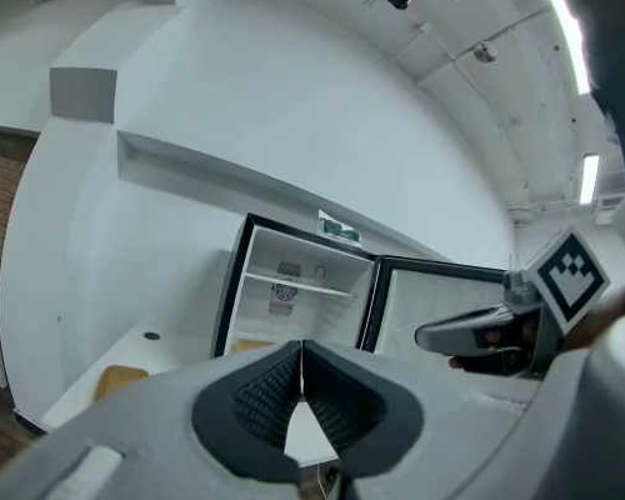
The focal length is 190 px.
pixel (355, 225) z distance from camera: 42.0 inches
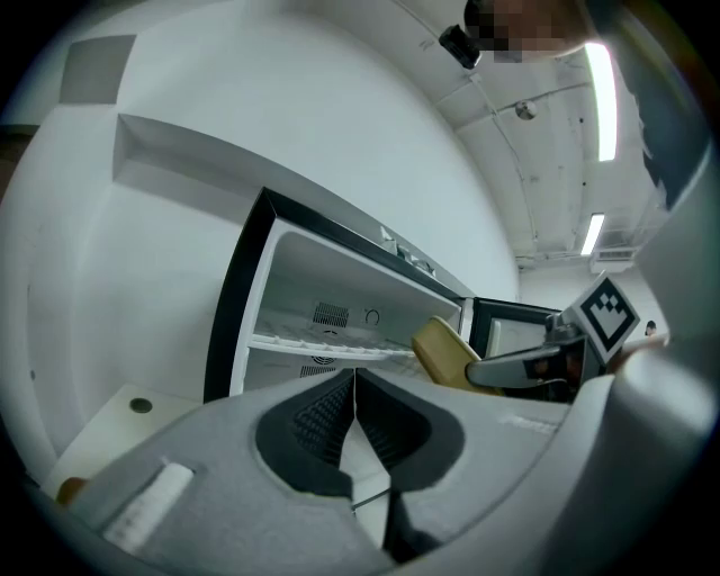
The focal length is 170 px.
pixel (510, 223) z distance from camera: 87.4 inches
